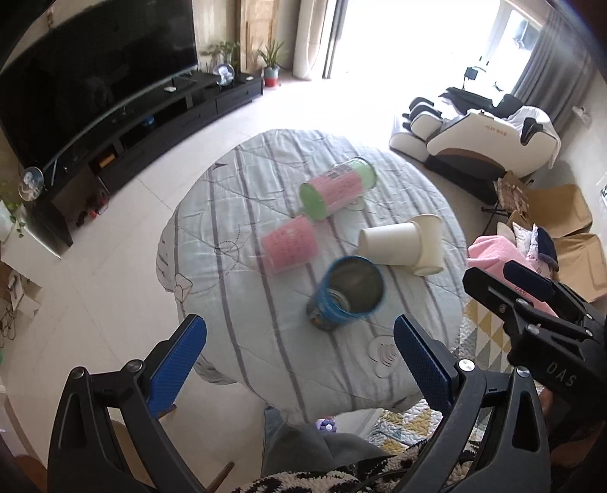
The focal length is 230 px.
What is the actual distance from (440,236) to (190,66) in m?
1.885

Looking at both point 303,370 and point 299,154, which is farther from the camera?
point 299,154

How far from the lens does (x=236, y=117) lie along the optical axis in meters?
1.630

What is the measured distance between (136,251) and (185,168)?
24.64 inches

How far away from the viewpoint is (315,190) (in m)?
0.334

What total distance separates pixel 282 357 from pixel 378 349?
134mm

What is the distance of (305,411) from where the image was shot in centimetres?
25.7

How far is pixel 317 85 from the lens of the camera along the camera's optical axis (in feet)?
6.856

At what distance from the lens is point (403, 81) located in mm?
2259

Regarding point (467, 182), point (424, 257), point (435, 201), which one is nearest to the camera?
point (424, 257)

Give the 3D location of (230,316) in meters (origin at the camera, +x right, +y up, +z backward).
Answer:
(-0.090, -0.090, -0.295)

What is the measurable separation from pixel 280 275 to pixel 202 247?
0.127m

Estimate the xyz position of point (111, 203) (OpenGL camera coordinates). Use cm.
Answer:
(-122.8, 30.6, -115.4)

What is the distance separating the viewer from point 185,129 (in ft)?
4.527

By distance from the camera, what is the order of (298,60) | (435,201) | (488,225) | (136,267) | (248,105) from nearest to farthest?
(435,201) → (136,267) → (488,225) → (248,105) → (298,60)

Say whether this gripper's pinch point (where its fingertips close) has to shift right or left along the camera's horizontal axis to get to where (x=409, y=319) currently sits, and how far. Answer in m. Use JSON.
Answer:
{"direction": "right", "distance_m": 0.052}

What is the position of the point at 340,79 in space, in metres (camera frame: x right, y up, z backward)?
(0.523, 2.099, -2.286)

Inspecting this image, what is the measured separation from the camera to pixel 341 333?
0.300m

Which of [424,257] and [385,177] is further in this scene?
[385,177]

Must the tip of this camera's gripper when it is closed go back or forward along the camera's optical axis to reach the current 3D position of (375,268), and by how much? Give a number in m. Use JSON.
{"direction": "forward", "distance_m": 0.101}

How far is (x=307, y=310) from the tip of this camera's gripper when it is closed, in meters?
0.182

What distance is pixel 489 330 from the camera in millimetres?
646

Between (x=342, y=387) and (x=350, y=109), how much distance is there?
225.8 cm

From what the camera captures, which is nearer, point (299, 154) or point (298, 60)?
point (299, 154)

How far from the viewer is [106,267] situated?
3.184 ft

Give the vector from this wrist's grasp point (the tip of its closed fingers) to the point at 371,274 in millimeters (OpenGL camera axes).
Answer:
(77, 8, -105)

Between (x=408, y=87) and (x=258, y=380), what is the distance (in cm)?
326.1
